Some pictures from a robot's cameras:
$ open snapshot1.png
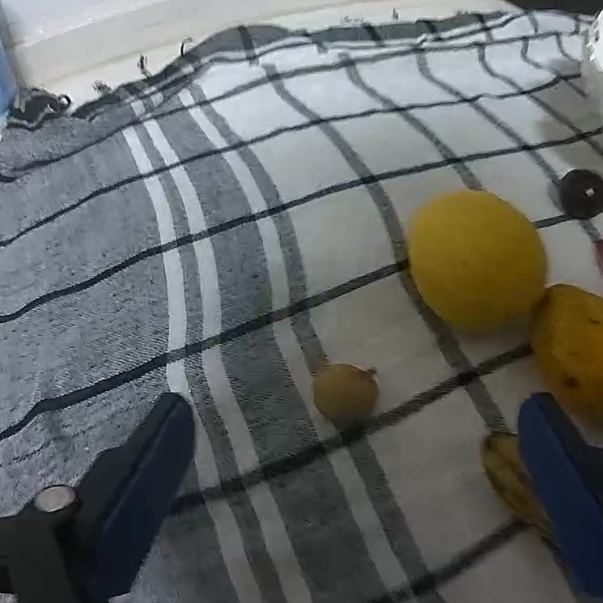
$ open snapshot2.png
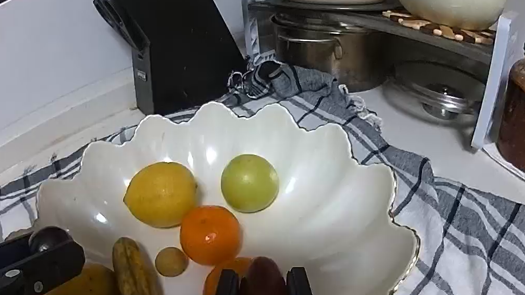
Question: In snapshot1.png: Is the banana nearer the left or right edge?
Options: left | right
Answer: right

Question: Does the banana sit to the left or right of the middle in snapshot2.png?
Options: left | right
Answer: left

